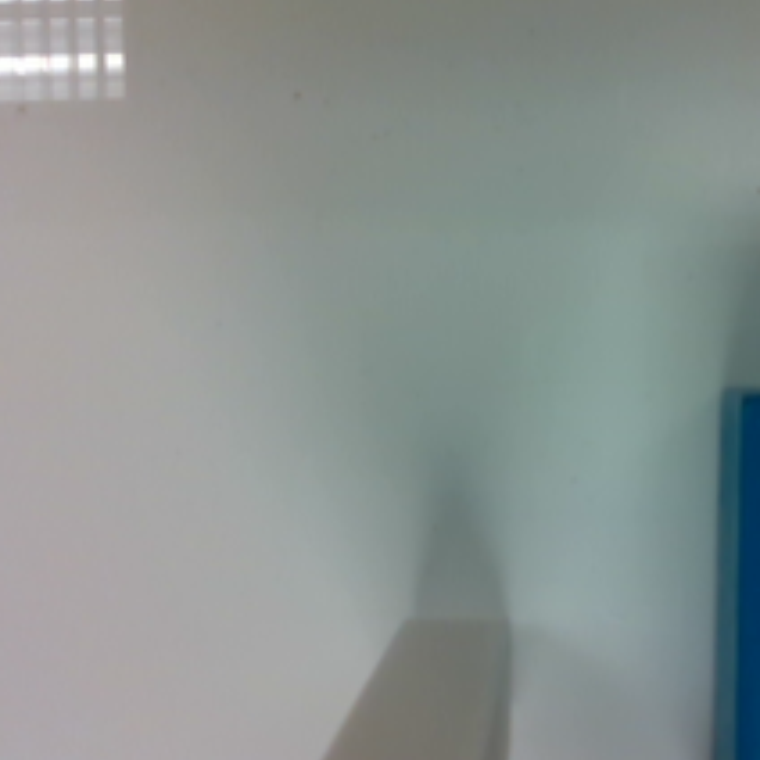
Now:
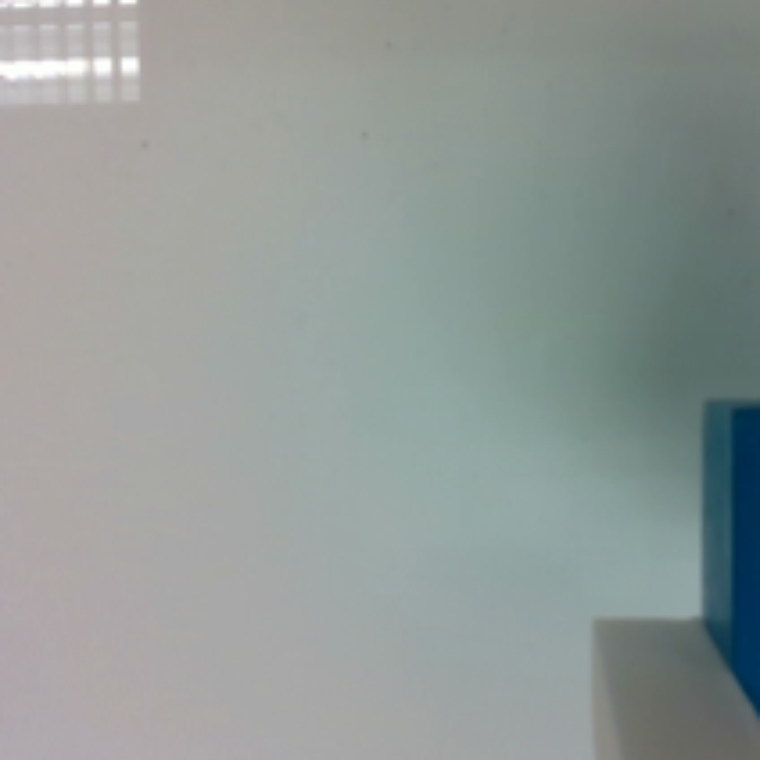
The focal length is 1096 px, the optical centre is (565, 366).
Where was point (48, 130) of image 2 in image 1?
out of view
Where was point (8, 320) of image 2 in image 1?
out of view
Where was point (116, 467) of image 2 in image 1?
out of view
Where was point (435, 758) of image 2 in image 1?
out of view
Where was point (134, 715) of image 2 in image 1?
out of view
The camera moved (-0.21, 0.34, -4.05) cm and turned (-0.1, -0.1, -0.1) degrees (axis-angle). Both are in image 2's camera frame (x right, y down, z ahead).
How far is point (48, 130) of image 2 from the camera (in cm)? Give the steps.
In image 1: out of view, so can't triangulate
Depth ≈ 19.4 cm
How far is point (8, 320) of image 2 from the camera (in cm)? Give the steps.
In image 1: out of view, so can't triangulate
Depth ≈ 19.4 cm
